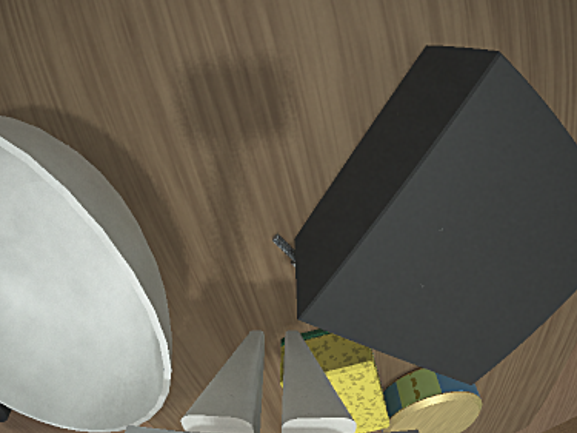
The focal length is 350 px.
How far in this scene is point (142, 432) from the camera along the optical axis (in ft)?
0.323

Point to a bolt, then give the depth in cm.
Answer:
(285, 247), 17.8 cm

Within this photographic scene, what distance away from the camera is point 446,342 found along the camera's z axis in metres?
0.135

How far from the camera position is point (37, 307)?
19.0cm

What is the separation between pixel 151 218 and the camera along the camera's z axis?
175 mm

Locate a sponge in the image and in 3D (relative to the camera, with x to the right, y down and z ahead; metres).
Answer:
[348,376], at (0.035, 0.090, 0.180)

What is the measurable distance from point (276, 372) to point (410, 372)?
103 millimetres

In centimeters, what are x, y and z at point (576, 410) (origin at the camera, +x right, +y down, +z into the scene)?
(40.3, 24.3, 30.6)

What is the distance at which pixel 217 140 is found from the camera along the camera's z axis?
15.8 centimetres

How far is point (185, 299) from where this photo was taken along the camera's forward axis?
0.660 ft

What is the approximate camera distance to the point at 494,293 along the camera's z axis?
12.2cm

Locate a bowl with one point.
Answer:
(23, 270)

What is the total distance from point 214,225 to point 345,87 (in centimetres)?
9.4

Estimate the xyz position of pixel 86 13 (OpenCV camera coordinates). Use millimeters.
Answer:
(-91, -99, 125)

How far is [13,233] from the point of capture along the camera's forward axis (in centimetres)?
17.2

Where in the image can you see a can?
(431, 406)

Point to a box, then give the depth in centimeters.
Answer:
[454,221], 10.8 centimeters
